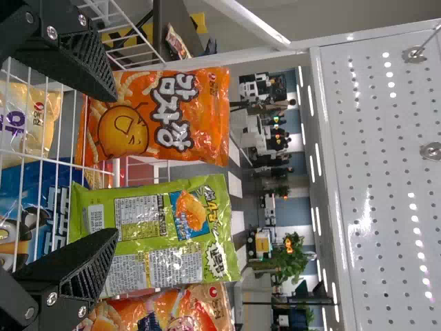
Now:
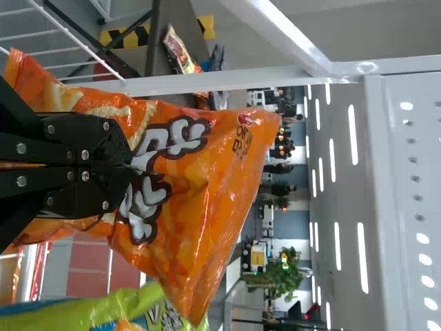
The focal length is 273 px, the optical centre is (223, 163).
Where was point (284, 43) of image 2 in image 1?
[259, 32]
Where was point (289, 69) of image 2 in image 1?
[265, 48]
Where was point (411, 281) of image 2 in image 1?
[337, 156]
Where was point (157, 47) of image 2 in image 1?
[161, 44]
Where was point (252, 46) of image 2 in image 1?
[242, 38]
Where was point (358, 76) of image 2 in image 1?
[306, 48]
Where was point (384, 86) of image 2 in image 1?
[320, 53]
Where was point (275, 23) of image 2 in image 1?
[253, 21]
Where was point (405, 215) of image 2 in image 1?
[334, 123]
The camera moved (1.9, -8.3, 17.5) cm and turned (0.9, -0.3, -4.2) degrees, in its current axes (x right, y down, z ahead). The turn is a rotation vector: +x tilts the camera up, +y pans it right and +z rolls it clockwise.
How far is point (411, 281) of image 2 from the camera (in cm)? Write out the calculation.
Match in image 1: (337, 156)
Lens distortion: small
Corrected for the turn = (337, 156) rotated by (-0.9, 0.3, 4.2) degrees = (339, 169)
Shift in y = 169 - 281 = -112 px
Pixels from centre = 169 - 163 = 6 px
Depth = (focal length * move down - pixels from centre * move ahead) / shift = (273 * (-8.3) - 6 * 17.5) / (-112) = (-2265.9 - 105) / (-112) = -2370.9 / (-112) = 21.2 cm
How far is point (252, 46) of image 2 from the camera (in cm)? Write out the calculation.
Match in image 1: (242, 38)
Lens distortion: small
Corrected for the turn = (242, 38) rotated by (-0.9, 0.3, 4.2) degrees = (252, 45)
Shift in y = 45 - 46 = -1 px, too small to triangulate
Estimated depth: about 176.8 cm
